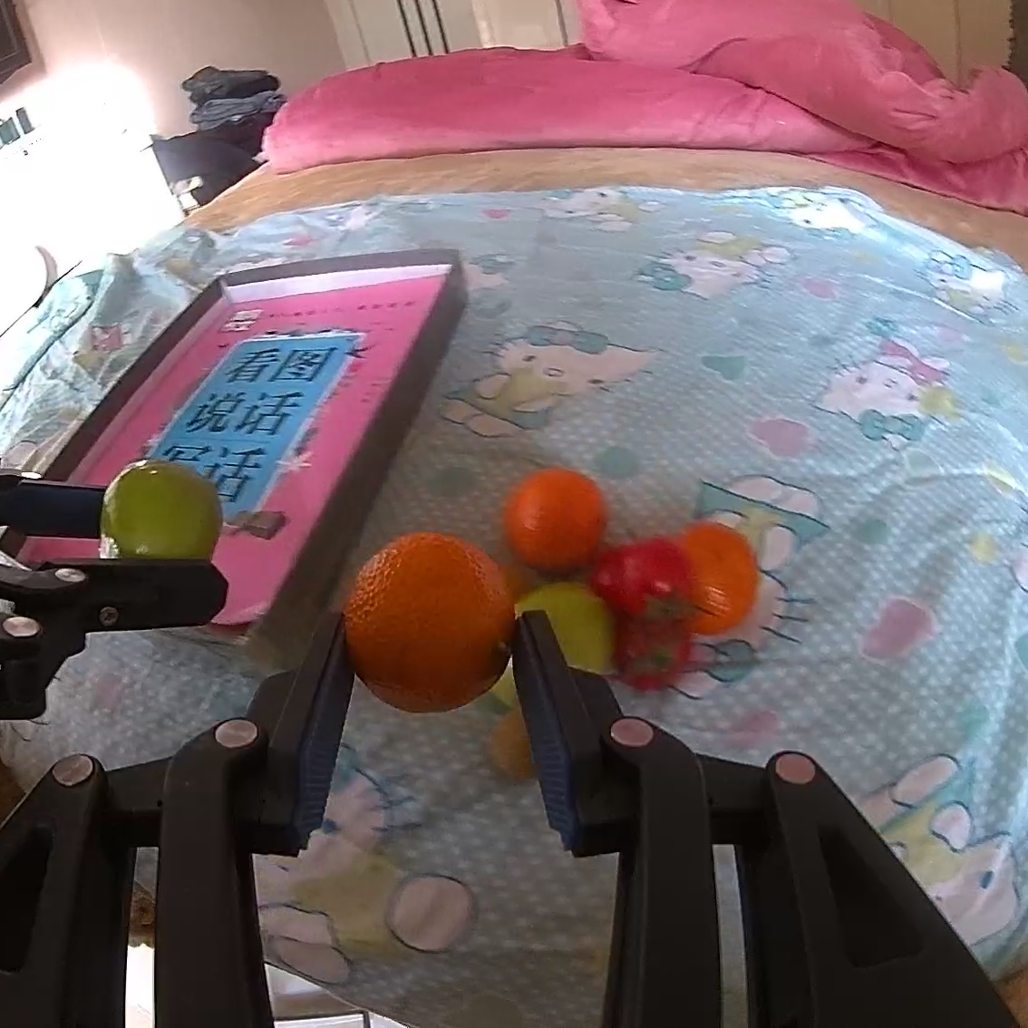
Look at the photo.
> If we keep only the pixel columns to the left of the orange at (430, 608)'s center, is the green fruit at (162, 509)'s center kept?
yes
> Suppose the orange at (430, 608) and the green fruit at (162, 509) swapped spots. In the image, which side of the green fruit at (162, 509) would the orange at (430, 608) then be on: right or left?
left
